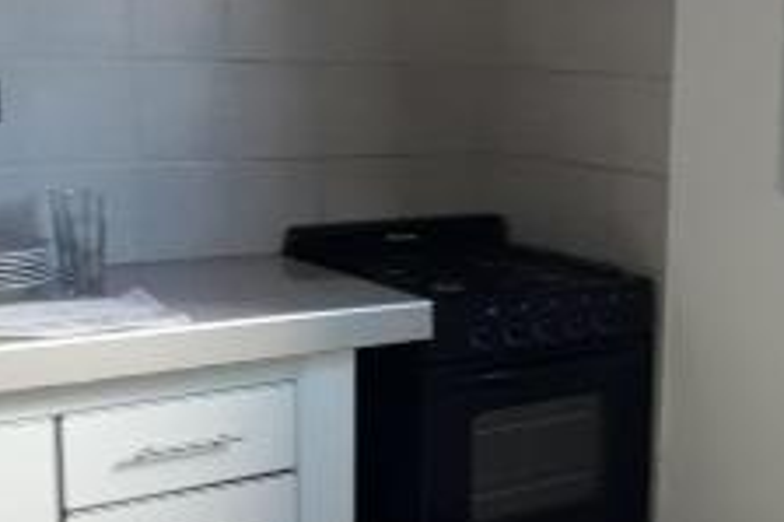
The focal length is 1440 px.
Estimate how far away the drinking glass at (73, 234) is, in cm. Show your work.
Edges: (75, 188), (81, 294)
Physical size ≈ 18.3 cm
Size in pixels = √((81 − 75)² + (294 − 188)²) = 106 px
Distance = focal length × physical size ÷ size in pixels = 1440 × 18.3 ÷ 106 = 248.6 cm
